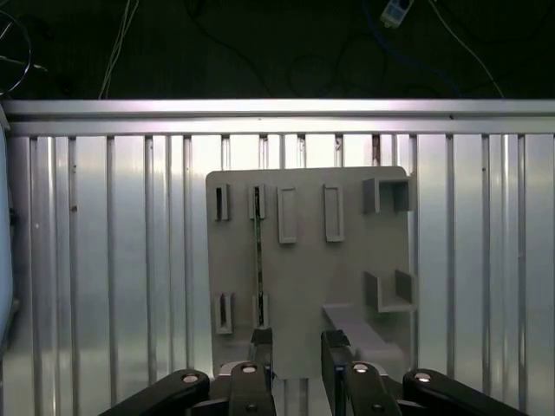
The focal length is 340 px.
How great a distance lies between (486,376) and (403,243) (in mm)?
174

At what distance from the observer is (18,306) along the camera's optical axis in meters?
0.339

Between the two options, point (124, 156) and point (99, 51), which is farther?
point (99, 51)

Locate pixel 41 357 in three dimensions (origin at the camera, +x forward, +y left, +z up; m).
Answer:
(0.355, 0.248, -0.152)

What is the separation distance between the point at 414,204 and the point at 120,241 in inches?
11.63

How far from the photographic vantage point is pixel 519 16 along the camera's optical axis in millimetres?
1221

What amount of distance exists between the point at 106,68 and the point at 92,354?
1.121 metres

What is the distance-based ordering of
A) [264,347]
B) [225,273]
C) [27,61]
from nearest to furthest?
[264,347], [225,273], [27,61]

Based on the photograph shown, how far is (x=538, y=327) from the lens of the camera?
1.203 feet

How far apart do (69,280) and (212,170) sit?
188mm

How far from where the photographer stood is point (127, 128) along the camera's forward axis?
14.00 inches

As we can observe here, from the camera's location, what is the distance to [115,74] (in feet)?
3.860

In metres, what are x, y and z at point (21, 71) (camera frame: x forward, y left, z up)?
(1.150, 0.869, 0.478)

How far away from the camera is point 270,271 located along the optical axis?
1.155ft

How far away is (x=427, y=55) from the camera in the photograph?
1200 mm

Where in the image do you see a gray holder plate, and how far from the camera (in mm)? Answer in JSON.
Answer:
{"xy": [304, 277], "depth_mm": 353}

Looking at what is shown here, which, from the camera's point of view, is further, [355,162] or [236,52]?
[236,52]

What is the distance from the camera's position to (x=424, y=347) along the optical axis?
1.194 feet
